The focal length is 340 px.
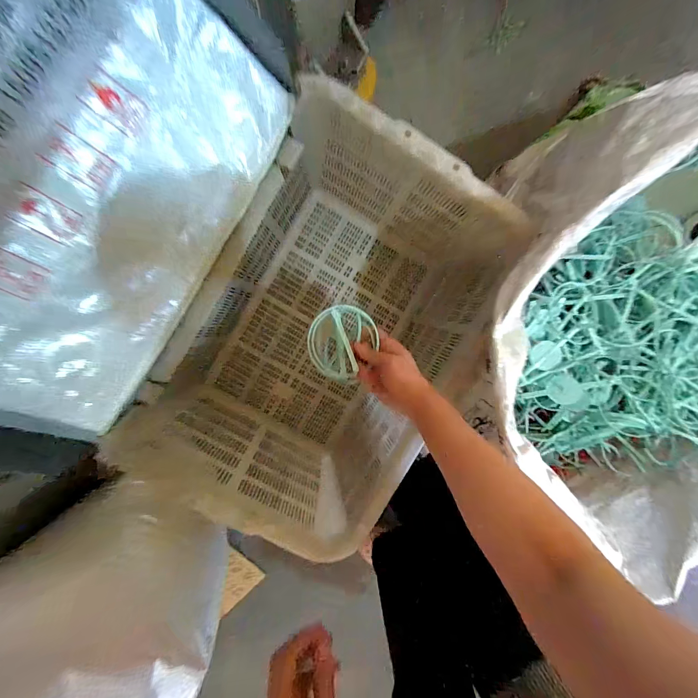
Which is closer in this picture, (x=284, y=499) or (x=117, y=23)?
(x=117, y=23)

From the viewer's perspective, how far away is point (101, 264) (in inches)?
17.84

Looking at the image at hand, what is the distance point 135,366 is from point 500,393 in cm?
49.5

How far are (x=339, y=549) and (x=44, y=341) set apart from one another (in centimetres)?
50.6

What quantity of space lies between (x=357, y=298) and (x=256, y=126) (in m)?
0.381

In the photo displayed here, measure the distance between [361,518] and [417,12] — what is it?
3.183 feet

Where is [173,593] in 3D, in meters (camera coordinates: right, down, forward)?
(-0.296, 0.414, 0.581)

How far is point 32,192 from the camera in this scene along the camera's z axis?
15.70 inches

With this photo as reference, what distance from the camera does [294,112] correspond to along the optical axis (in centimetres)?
49.3

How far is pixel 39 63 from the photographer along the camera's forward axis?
0.372 metres

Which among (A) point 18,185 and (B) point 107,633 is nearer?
(A) point 18,185

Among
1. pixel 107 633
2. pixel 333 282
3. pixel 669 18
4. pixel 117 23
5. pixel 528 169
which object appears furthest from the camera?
pixel 669 18

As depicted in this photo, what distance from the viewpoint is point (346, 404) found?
0.787m

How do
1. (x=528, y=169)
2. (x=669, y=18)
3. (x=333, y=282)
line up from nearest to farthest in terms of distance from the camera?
1. (x=528, y=169)
2. (x=333, y=282)
3. (x=669, y=18)

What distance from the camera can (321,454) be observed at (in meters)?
0.757

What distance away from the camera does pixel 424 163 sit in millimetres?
507

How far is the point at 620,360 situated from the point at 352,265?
513 millimetres

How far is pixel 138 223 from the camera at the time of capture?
1.522 ft

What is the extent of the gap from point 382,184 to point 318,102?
0.575ft

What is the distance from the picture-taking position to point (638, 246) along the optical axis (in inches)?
19.88

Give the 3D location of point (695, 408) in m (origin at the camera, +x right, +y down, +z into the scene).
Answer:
(0.524, 0.089, 0.519)

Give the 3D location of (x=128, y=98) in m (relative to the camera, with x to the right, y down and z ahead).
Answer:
(-0.268, -0.305, 0.418)
